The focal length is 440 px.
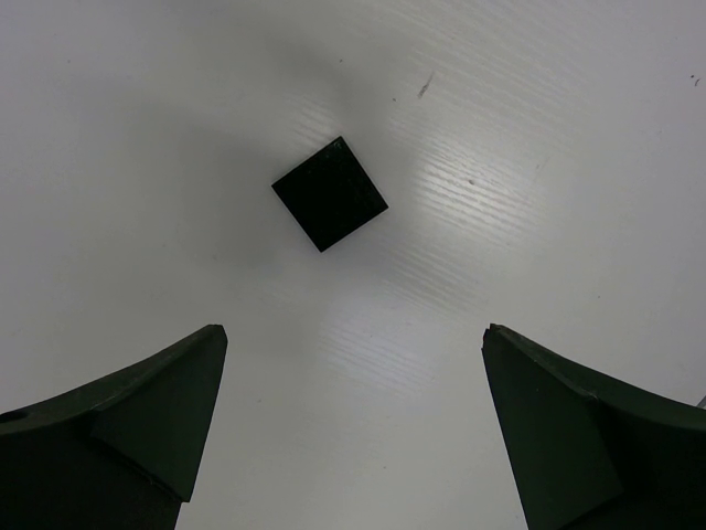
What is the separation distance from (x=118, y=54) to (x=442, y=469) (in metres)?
0.33

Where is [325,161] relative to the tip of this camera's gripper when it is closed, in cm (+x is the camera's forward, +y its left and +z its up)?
(9.1, 1.7, 8.2)

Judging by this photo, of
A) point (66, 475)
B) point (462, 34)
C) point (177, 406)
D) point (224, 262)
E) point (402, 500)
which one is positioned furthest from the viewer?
point (402, 500)

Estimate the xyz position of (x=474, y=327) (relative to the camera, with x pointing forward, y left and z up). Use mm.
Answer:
(277, -73, -36)

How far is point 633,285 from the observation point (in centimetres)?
26.8

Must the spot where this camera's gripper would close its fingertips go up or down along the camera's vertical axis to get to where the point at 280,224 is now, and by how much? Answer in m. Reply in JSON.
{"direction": "up", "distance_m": 0.048}

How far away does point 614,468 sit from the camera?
2.91 inches

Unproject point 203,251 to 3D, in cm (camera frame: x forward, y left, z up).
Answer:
(25.8, 9.4, 1.1)

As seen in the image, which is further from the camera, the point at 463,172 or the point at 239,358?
the point at 239,358

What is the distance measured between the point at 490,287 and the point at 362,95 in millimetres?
136

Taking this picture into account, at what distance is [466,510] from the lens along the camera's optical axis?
12.96 inches

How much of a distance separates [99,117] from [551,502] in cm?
26.5

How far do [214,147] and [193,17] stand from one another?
0.209 ft

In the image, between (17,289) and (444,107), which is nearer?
(444,107)

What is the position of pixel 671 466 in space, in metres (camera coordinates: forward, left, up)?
(0.061, -0.044, -0.028)

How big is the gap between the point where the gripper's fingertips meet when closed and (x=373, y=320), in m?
0.13

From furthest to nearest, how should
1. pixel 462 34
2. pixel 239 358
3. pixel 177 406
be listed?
pixel 239 358, pixel 462 34, pixel 177 406

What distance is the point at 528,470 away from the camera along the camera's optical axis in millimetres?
111

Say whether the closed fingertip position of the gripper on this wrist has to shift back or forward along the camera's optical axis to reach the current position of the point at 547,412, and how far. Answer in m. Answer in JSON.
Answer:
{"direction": "back", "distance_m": 0.049}

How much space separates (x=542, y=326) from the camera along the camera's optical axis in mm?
277

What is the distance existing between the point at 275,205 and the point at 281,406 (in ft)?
0.45

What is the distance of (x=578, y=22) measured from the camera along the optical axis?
0.22 meters

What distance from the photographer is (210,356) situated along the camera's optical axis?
0.13 m

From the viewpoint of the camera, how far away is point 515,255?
26.1 centimetres

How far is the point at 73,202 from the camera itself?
0.25 meters

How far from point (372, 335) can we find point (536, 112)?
16.1cm
